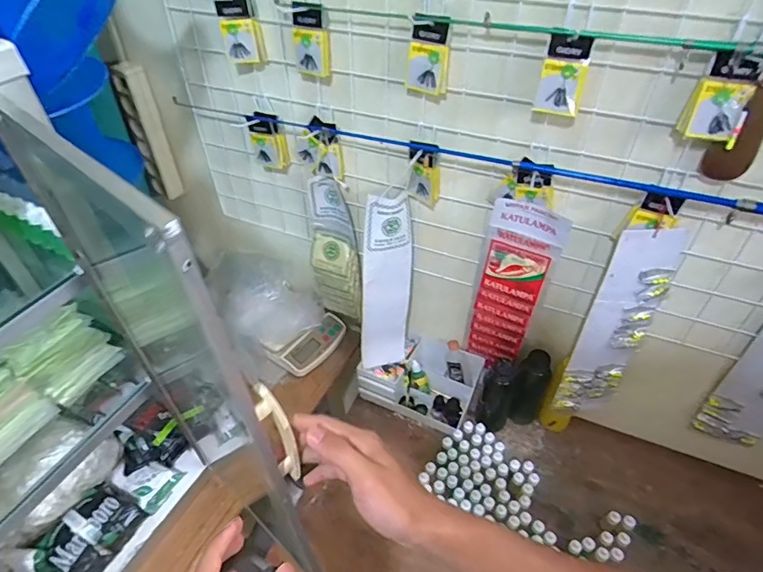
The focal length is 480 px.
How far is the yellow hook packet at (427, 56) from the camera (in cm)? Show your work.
Edges: (431, 20), (425, 94)
Real span ≈ 10.2 cm
Span in pixels = √((431 − 425)² + (94 − 20)²) = 74 px
Depth = focal length × real span / span in pixels = 480 × 10.2 / 74 = 66.2 cm
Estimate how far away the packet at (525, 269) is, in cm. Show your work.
Edges: (536, 204), (488, 360)
Real span ≈ 28.6 cm
Span in pixels = √((536 − 488)² + (360 − 204)²) = 163 px
Depth = focal length × real span / span in pixels = 480 × 28.6 / 163 = 84.2 cm
